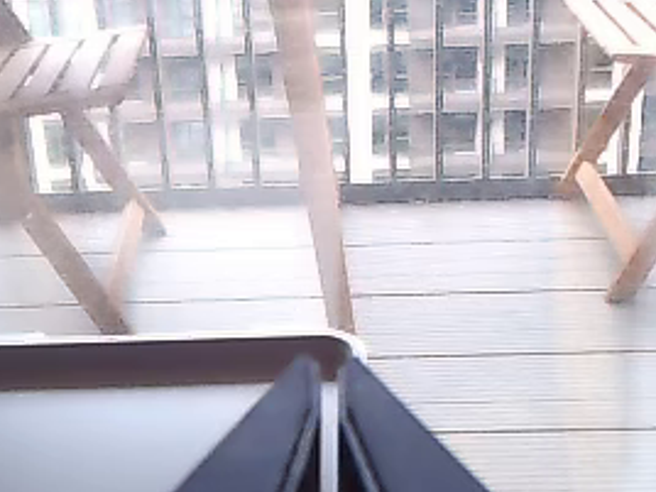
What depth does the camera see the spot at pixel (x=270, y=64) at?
78 cm

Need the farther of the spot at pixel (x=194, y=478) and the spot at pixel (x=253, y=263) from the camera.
the spot at pixel (x=253, y=263)

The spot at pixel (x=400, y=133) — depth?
81 cm

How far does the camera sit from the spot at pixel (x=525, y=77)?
79 cm

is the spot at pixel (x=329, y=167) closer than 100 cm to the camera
yes

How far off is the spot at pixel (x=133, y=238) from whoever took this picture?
83 cm

